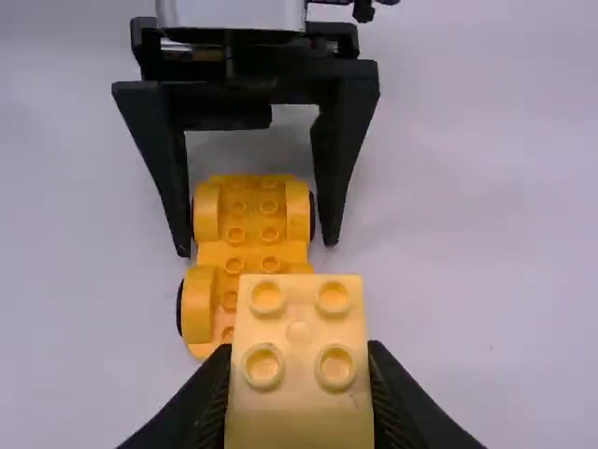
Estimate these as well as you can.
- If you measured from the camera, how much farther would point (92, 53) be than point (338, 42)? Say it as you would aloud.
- eleven centimetres
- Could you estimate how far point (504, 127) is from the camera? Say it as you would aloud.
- twenty-seven centimetres
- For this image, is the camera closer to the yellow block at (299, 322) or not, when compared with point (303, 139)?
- yes
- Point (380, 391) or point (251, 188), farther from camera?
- point (251, 188)
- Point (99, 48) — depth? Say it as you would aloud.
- twenty-eight centimetres
